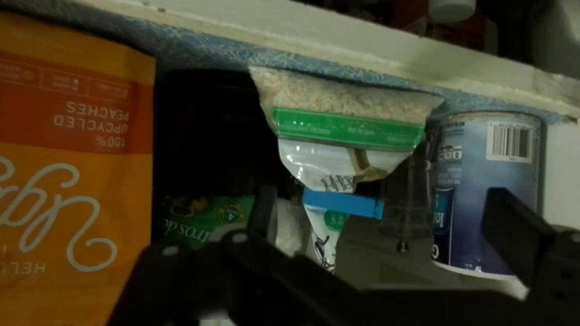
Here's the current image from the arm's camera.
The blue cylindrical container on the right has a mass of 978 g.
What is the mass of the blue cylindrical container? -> 978 g
Judging from the image, how far is the packet at (348,122) from the orange bag at (63,190) (mm)? No need to be exact. Tell me briefly. -> 171 millimeters or so.
how far away is the spot at (438,256) from the spot at (455,173)
Measure in mm. No need to be exact. Tell me briefly. -> Approximately 77 millimeters.
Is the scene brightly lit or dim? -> The scene is dim, with deep shadows inside the shelf.
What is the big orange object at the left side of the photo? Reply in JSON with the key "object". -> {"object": "bag of upcycled peaches"}
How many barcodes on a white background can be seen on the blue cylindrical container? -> There is one barcode on it.
